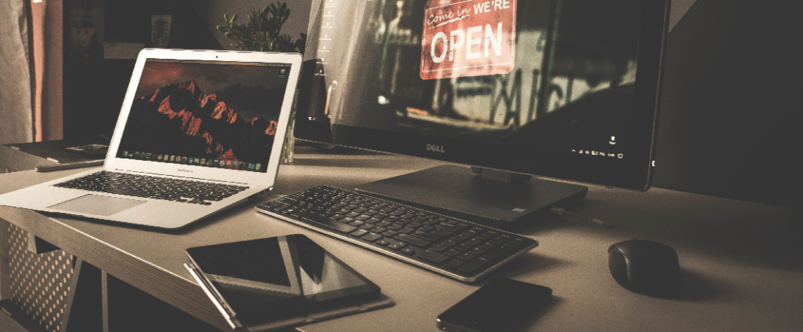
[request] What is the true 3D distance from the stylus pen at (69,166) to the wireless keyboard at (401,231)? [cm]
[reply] 76.2
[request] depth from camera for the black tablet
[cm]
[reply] 65.0
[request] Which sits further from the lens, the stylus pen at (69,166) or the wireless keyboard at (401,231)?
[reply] stylus pen
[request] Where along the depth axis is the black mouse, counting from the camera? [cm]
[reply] 65.5
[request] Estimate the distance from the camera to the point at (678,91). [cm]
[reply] 112.7
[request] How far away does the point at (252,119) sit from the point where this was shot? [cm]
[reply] 111.4
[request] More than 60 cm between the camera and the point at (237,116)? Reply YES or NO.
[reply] YES
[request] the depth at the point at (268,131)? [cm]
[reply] 109.4
